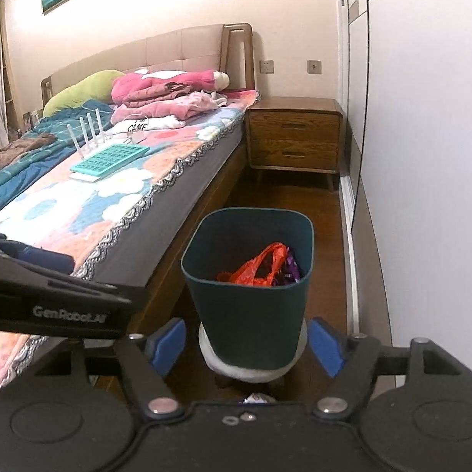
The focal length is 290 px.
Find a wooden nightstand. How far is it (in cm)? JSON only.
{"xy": [296, 134], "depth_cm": 133.5}
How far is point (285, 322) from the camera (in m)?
0.47
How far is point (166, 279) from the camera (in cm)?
71.7
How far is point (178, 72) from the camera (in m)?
1.27
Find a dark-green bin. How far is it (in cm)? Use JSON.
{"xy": [251, 324], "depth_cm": 48.1}
